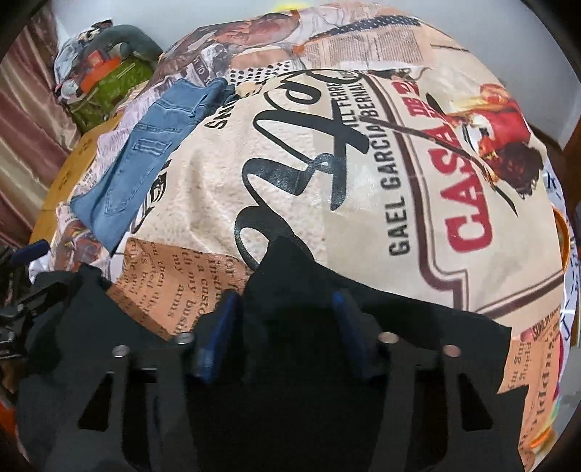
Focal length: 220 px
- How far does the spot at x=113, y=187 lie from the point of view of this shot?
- 10.9 in.
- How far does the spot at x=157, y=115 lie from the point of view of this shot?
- 11.6 in.
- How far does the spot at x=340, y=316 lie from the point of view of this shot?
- 3.7 in.
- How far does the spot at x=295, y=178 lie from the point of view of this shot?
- 5.2 in.
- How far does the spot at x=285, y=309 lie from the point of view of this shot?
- 4.4 in.
